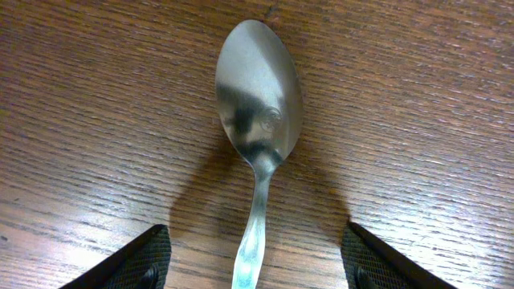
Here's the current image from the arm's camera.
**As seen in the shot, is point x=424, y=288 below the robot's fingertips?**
yes

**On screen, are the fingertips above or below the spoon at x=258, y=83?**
below

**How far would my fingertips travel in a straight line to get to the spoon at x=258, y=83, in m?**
0.055 metres

